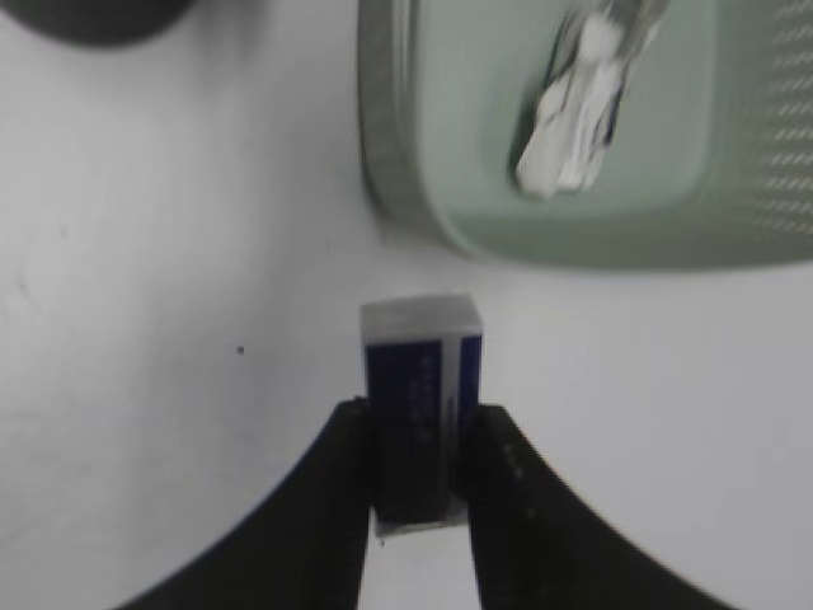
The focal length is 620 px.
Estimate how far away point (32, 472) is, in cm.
22.5
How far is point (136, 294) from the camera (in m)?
0.229
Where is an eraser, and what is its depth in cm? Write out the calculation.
Position in the image: (419, 383)
Edges: (375, 419), (472, 411)
Apparent size = √((472 − 375)² + (419 − 411)²) = 97 px
True size ≈ 1.7 cm
Distance from the camera = focal length × true size ÷ apparent size = 620 × 1.7 ÷ 97 = 10.9 cm
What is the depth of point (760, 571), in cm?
36.5
